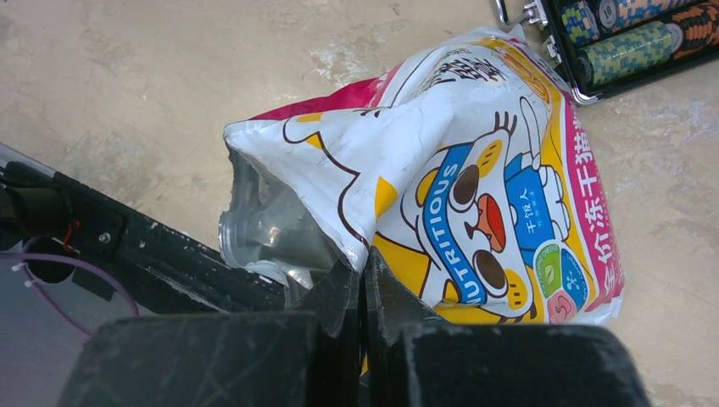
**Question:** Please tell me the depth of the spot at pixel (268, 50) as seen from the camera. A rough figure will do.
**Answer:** About 44cm.

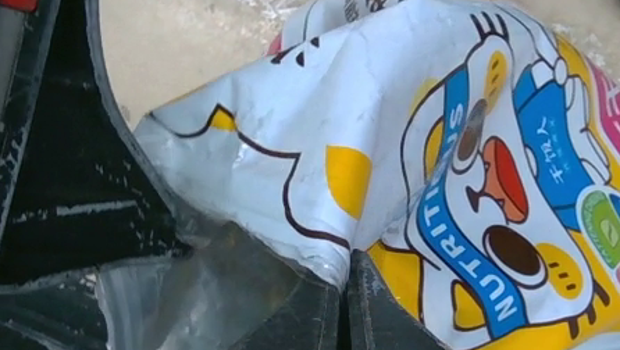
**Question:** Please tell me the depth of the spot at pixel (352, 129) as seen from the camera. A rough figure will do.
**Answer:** About 15cm.

